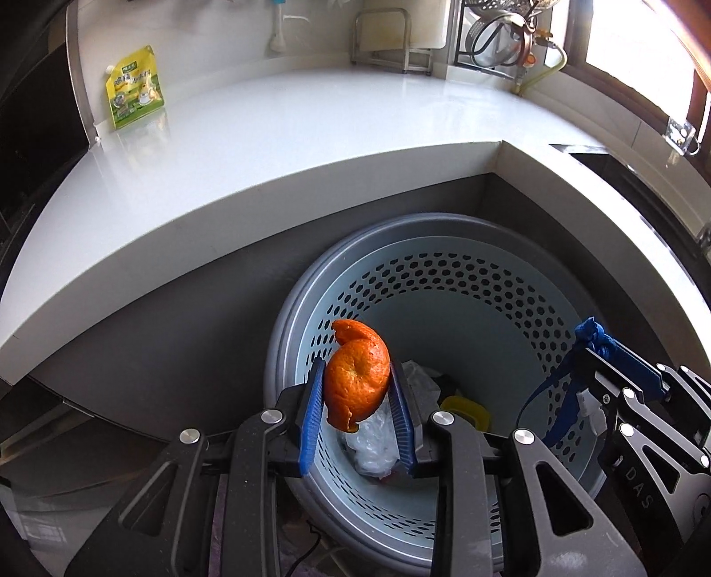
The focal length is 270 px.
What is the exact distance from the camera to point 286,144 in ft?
0.507

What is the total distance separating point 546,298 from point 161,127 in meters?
0.489

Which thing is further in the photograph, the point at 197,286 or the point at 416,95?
the point at 416,95

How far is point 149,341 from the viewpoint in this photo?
0.149m

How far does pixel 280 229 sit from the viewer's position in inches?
6.05

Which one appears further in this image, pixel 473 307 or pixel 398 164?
pixel 473 307

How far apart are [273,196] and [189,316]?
0.099m

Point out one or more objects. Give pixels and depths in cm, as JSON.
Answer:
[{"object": "perforated bin", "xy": [445, 284], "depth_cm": 27.3}]

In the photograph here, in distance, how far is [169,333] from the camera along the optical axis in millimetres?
157

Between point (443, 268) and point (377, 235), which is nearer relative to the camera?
point (377, 235)

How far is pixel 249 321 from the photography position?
19.8cm

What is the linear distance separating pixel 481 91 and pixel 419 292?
18.63 inches

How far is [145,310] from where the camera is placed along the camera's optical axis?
13.3cm

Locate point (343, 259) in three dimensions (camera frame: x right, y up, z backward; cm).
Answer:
(-0.9, 2.7, -19.1)

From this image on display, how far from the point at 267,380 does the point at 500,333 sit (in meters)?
0.256

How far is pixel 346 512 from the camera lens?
101 mm

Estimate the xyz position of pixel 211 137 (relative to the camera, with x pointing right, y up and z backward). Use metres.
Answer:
(-0.121, 0.134, -0.176)

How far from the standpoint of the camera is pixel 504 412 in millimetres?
286
